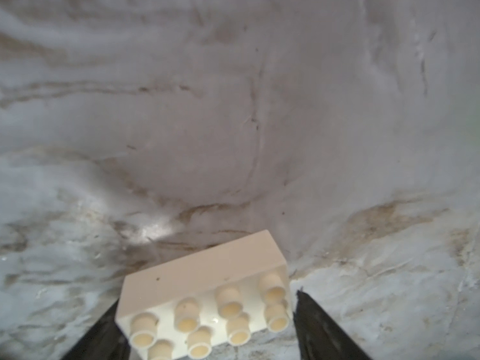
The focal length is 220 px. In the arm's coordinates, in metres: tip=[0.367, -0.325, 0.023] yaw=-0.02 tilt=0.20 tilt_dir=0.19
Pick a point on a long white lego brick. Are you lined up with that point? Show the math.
Long white lego brick: pixel (203, 292)
Where the gripper would land: (211, 286)
Error right in the picture: about -0.006 m
Error up in the picture: about 0.024 m (as if seen from straight overhead; perspective puts the point's pixel below the landing spot)
Picture right, in the arm's axes = (cos(yaw), sin(yaw)) = (cos(-0.02), sin(-0.02)) = (1.000, -0.020)
Picture up, in the arm's axes = (-sin(yaw), cos(yaw)) = (0.020, 1.000)
Move = error right * picture right + error up * picture up = -0.006 * (1.000, -0.020) + 0.024 * (0.020, 1.000) = (-0.006, 0.024) m
Target = tip + move = (0.367, -0.325) + (-0.006, 0.024) = (0.361, -0.301) m
Length of the move = sqrt((-0.006)^2 + 0.024^2) = 0.025 m
Lined up (within 0.02 m)? 0.025 >= 0.02, so no
